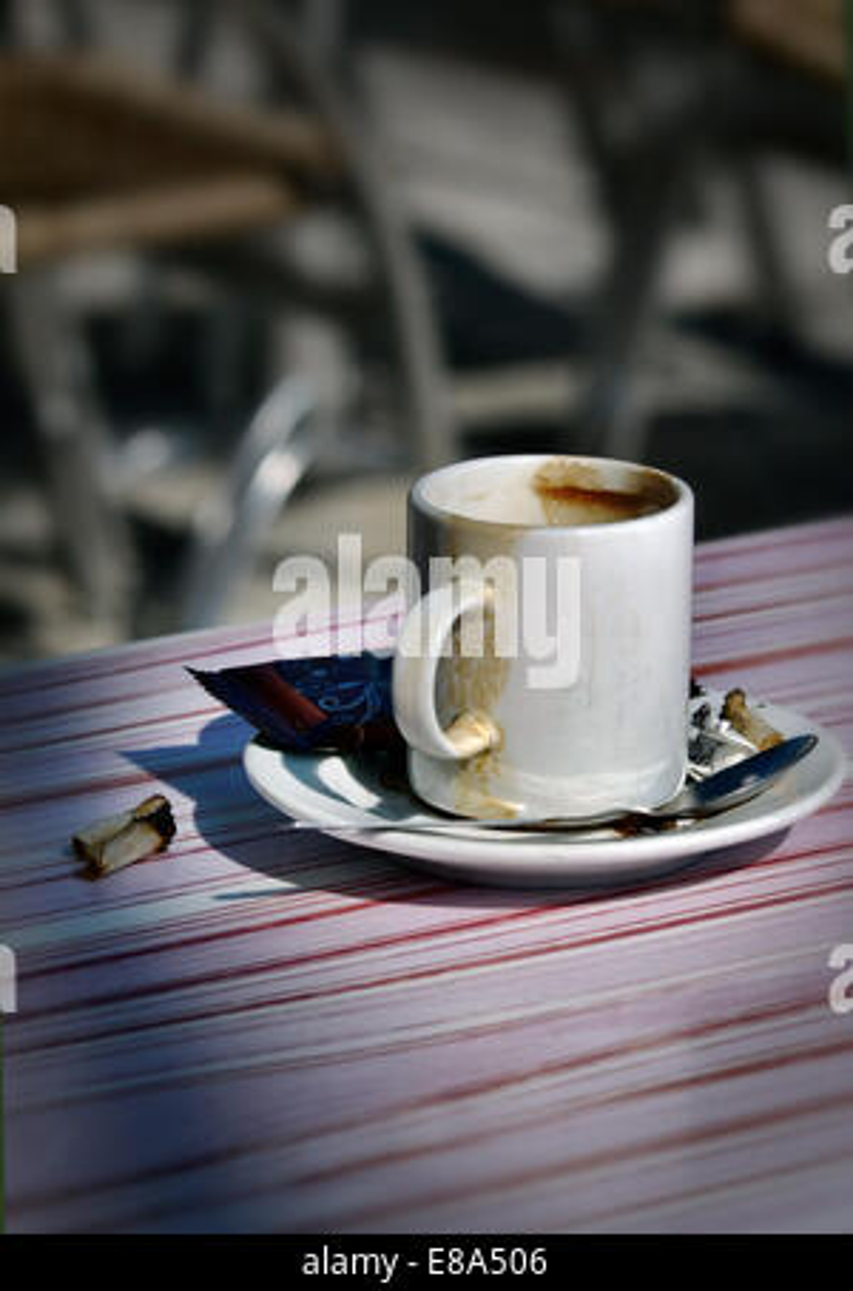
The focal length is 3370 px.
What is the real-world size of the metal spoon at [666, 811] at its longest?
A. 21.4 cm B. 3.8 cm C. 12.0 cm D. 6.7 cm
C.
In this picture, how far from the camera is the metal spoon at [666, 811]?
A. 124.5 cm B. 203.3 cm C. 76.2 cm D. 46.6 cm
C.
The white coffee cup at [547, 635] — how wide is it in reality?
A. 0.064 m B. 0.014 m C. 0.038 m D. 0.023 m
A.
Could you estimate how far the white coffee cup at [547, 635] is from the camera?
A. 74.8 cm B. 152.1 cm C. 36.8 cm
A.
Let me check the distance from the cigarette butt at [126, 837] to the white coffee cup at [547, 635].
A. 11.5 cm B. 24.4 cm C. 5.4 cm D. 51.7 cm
A.
